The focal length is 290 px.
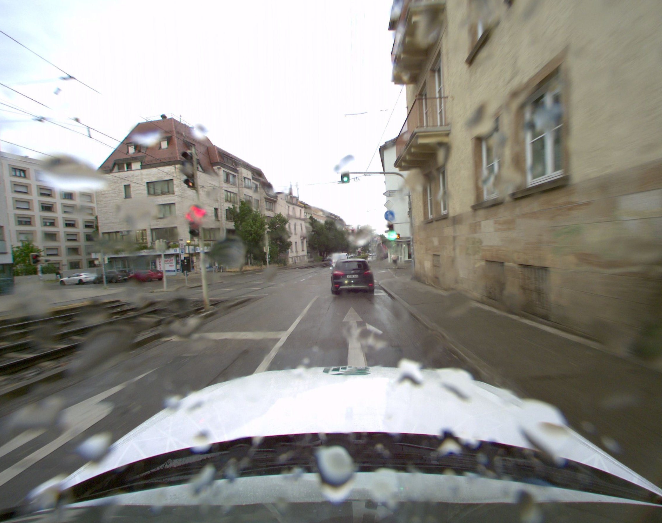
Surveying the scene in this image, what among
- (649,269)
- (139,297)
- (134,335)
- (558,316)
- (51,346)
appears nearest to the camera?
(649,269)

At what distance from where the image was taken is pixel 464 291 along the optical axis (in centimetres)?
847

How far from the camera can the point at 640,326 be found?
3282 millimetres

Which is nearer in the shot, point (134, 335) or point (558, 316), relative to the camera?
point (558, 316)

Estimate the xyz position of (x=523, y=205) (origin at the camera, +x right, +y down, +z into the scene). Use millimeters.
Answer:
(3767, -1069, 5390)

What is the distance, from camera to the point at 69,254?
59235 millimetres

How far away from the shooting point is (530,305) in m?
5.43

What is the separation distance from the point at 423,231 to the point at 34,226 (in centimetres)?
7079

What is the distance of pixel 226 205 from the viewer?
156 ft

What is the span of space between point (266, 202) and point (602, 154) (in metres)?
59.9

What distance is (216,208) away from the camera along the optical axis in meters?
45.9

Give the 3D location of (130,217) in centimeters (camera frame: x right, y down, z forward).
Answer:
(-2848, -622, 4192)

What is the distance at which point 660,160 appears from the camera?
9.67 ft

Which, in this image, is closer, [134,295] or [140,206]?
[134,295]

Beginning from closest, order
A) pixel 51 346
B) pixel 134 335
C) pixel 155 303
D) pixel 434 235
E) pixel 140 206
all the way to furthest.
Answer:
pixel 134 335 < pixel 51 346 < pixel 434 235 < pixel 155 303 < pixel 140 206

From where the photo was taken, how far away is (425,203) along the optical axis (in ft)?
41.0

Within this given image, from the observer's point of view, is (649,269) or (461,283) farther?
(461,283)

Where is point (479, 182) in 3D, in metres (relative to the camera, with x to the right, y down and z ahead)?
(3.95, -2.07, 7.36)

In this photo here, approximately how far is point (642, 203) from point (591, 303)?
149cm

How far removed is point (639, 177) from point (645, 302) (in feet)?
4.75

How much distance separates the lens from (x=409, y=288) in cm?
1131

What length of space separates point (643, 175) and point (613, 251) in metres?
0.97

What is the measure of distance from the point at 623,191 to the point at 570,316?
1982 mm
